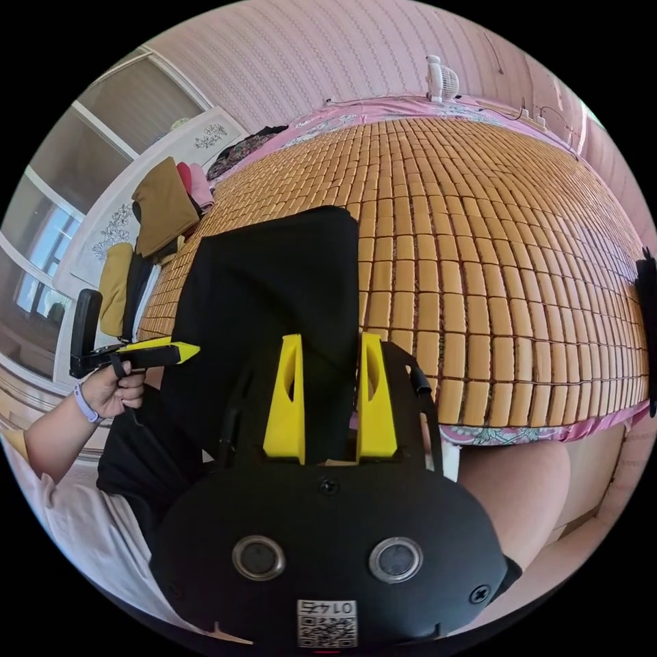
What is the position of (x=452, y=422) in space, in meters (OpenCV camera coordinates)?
(0.100, 0.071, 0.128)

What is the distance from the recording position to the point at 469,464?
14.0 cm

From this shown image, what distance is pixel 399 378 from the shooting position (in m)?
0.084

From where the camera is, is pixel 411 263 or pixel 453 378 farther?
pixel 411 263

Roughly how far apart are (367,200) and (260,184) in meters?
0.401

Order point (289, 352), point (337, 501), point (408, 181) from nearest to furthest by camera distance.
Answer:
point (337, 501), point (289, 352), point (408, 181)

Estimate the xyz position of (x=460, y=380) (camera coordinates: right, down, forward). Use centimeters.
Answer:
(10.7, 3.7, 13.3)

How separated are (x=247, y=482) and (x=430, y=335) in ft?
0.529

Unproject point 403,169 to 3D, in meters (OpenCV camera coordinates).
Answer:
(0.128, -0.289, 0.245)

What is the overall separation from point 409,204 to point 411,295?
0.471ft

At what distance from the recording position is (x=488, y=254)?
0.150 metres

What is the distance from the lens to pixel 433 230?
18.3cm

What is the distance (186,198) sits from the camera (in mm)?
432

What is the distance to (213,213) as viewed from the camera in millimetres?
496

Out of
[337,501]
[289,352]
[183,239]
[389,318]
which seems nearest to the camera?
[337,501]

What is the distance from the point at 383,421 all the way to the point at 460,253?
0.192 metres

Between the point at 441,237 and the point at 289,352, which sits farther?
the point at 441,237

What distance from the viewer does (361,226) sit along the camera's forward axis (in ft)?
0.740

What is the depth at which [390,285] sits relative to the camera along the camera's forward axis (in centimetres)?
18.2

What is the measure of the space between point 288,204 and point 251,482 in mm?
411

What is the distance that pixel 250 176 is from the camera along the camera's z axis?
51.1 centimetres

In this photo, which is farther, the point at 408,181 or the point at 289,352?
the point at 408,181

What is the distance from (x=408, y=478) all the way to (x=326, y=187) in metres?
0.410
